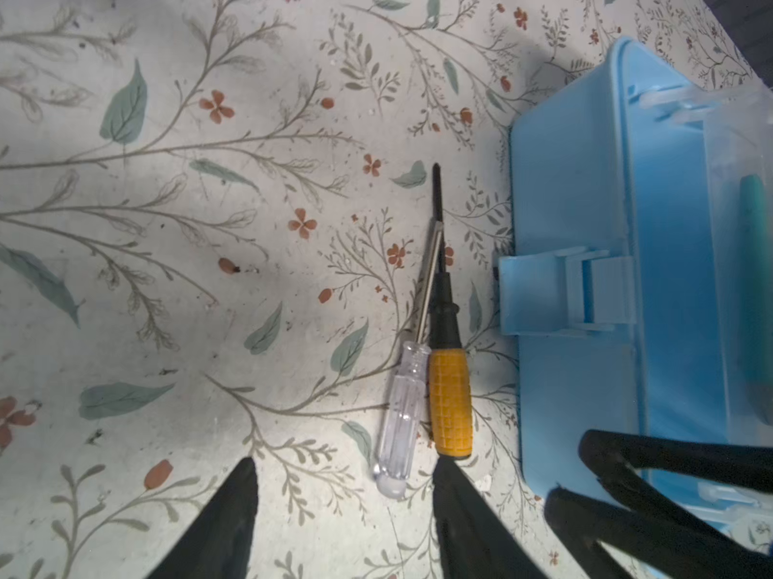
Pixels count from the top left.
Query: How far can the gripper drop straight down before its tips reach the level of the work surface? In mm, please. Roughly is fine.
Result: About 68 mm.
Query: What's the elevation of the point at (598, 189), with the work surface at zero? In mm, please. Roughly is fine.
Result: About 60 mm.
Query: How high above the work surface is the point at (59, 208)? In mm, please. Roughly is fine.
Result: About 0 mm.
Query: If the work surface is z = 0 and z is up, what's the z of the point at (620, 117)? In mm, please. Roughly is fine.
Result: About 71 mm.
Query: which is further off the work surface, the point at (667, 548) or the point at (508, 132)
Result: The point at (667, 548).
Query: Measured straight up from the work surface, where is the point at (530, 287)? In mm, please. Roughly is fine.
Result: About 22 mm.
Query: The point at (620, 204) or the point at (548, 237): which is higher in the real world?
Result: The point at (620, 204).
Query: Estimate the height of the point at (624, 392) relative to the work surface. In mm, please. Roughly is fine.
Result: About 67 mm.
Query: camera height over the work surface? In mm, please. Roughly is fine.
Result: About 156 mm.
